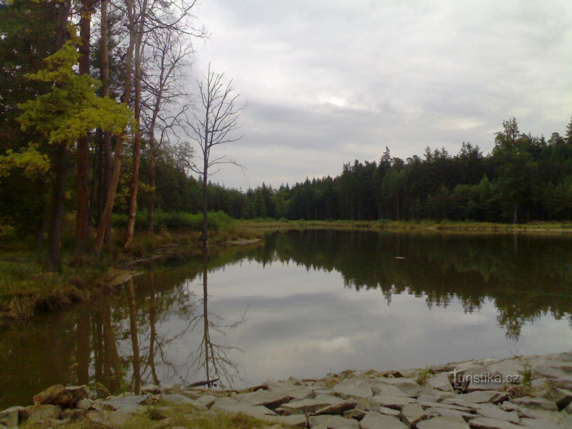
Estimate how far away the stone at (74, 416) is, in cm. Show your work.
Edge pixels: (60, 414), (84, 415)
Actual span ≈ 21.0 cm
Span in the image = sqrt((84 - 60)^2 + (415 - 414)^2) = 24 px
Focal length ≈ 430 px
Depth = focal length * actual span / span in the image = 430 * 21.0 / 24 = 376.2 cm
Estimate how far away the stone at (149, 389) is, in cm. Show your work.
Edge pixels: (141, 389), (161, 389)
Actual span ≈ 21.4 cm
Span in the image = 161 - 141 = 20 px
Depth = focal length * actual span / span in the image = 430 * 21.4 / 20 = 460.1 cm
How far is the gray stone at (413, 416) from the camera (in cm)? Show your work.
Edge pixels: (402, 421), (421, 406)
Actual span ≈ 21.4 cm
Span in the image = sqrt((421 - 402)^2 + (421 - 406)^2) = 24 px
Depth = focal length * actual span / span in the image = 430 * 21.4 / 24 = 383.4 cm
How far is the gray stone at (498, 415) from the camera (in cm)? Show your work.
Edge pixels: (476, 409), (519, 419)
Actual span ≈ 39.4 cm
Span in the image = sqrt((519 - 476)^2 + (419 - 409)^2) = 44 px
Depth = focal length * actual span / span in the image = 430 * 39.4 / 44 = 385.0 cm
